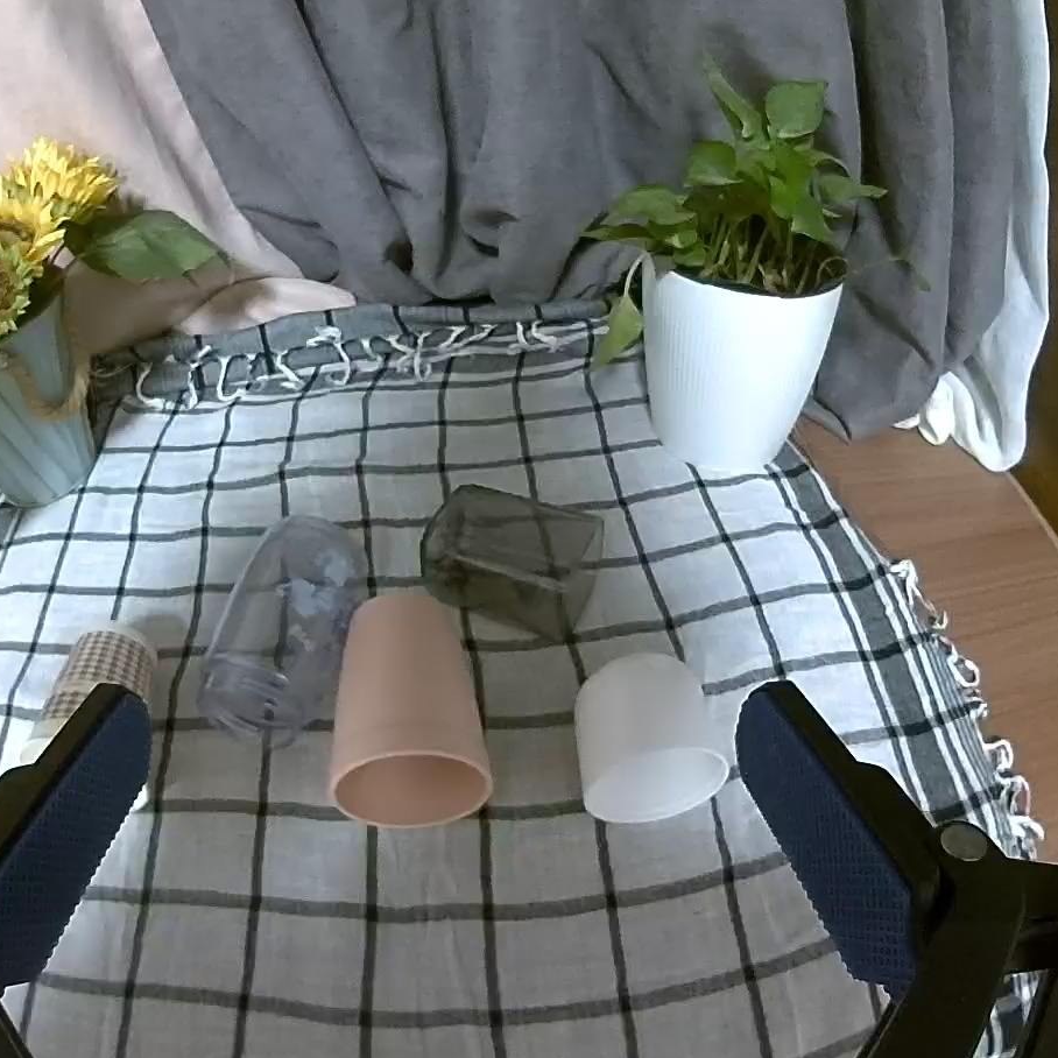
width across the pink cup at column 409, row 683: 6.5 cm
